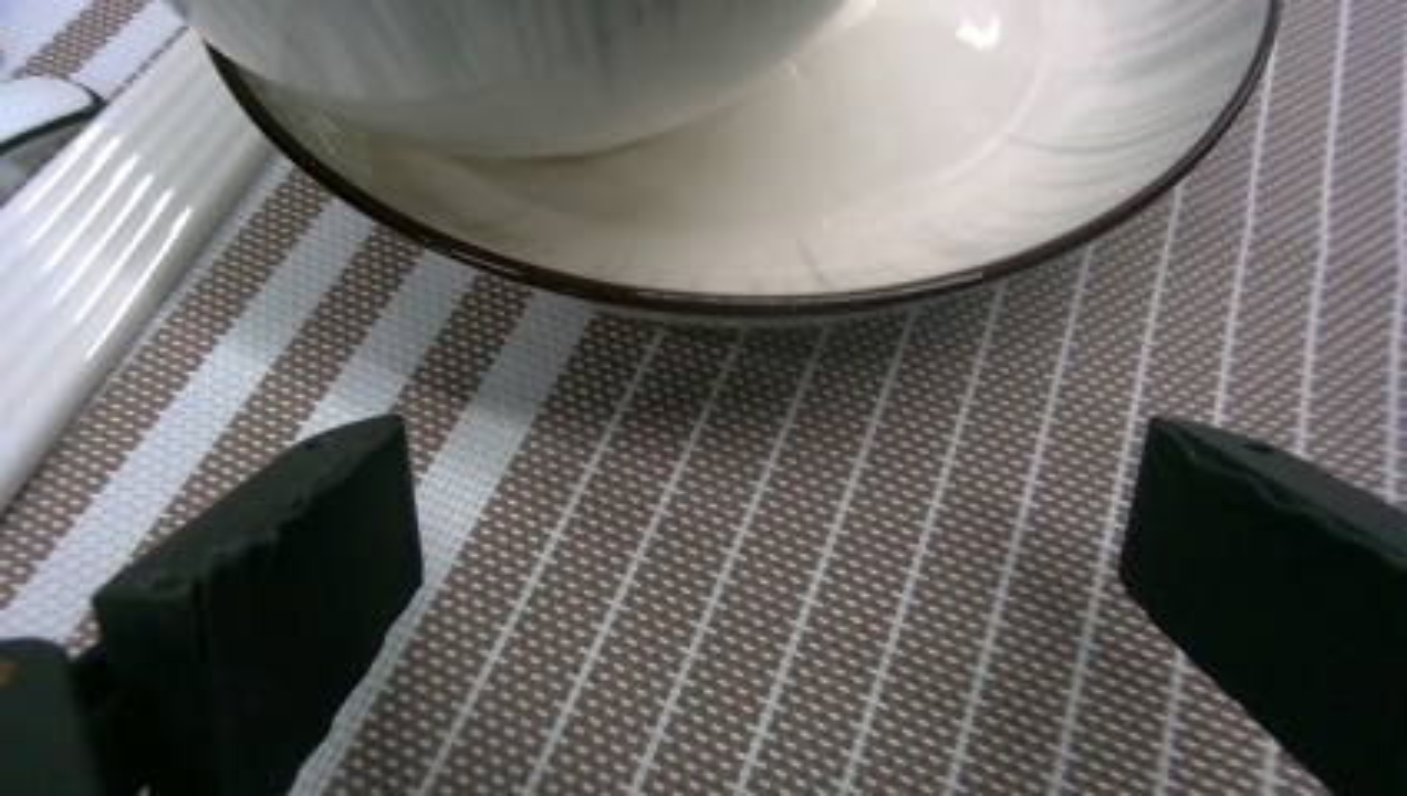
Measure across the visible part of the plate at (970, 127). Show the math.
True size ≈ 12.0 cm
Edge pixels: (349, 199), (1228, 125)
Size in pixels = √((1228 − 349)² + (199 − 125)²) = 882 px
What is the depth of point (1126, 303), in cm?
12.5
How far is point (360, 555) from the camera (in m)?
0.072
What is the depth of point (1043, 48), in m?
0.138
